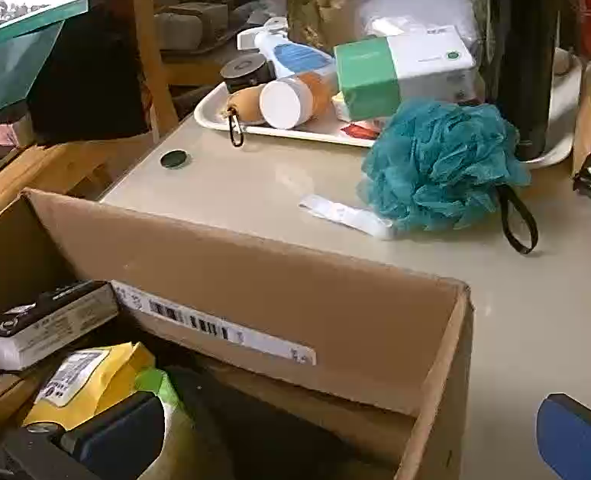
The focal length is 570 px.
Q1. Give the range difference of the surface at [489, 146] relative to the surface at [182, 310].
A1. 13.0 centimeters

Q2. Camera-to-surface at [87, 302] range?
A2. 29.5 centimeters

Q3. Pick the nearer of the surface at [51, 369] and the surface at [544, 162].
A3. the surface at [51, 369]

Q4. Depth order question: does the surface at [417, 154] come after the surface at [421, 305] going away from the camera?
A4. yes

